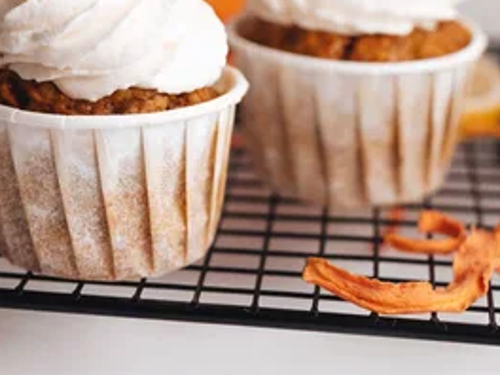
Input: Camera-to-spot at (309, 44) range?
(a) 274 millimetres
(b) 148 millimetres
(c) 507 millimetres
Output: (c) 507 millimetres
Input: in the picture how much farther away the spot at (264, 33) is than the dried carrot slice at (415, 290)
(a) 95 millimetres
(b) 189 millimetres
(c) 134 millimetres
(d) 67 millimetres
Output: (a) 95 millimetres
Input: Find the depth of the cupcake at (95, 91).
(a) 1368 millimetres
(b) 435 millimetres
(c) 637 millimetres
(d) 934 millimetres
Output: (b) 435 millimetres
Input: is the spot at (152, 220) closer than 190 millimetres to the camera
(a) Yes
(b) No
Output: (b) No
Input: Is the white paper baking cup at (101, 182) less than 800 millimetres out from the lens?
(a) No
(b) Yes
Output: (b) Yes
